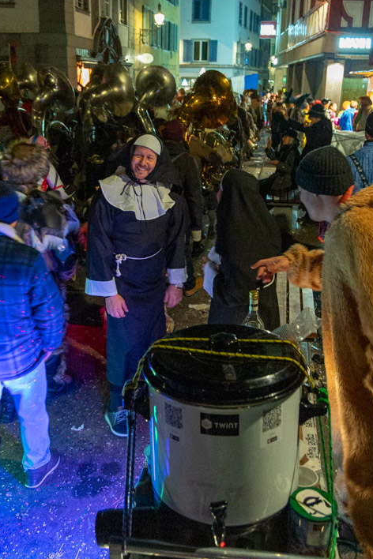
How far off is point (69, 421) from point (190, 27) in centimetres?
4530

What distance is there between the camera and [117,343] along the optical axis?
374 cm

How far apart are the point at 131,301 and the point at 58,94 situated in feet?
23.0

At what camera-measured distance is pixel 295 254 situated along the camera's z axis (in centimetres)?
289

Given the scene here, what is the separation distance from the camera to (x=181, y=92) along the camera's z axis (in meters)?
16.1

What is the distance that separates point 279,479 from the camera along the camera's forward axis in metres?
1.61

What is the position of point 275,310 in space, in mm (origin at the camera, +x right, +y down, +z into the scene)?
(604, 212, 3675)

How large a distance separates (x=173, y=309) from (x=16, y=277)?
3.32 metres

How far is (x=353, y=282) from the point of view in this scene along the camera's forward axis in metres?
2.05

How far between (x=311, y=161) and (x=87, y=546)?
2.23 m

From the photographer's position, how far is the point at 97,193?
197 inches

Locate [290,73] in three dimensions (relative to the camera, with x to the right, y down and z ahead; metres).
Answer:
(7.26, -14.48, 37.34)

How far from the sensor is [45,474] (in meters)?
3.23

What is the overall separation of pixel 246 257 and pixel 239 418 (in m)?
1.88

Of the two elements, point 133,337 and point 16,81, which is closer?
point 133,337

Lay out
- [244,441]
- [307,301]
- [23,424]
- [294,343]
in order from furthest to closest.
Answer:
[307,301]
[23,424]
[294,343]
[244,441]

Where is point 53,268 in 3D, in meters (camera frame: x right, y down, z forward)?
(-1.14, -0.10, 4.51)

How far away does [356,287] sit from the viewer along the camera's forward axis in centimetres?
203

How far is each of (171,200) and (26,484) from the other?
1.99 m

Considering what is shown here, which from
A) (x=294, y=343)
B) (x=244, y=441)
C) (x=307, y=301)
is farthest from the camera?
(x=307, y=301)

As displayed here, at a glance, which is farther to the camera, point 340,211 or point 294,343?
point 340,211

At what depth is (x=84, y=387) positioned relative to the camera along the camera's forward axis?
170 inches

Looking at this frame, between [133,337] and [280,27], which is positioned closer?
[133,337]
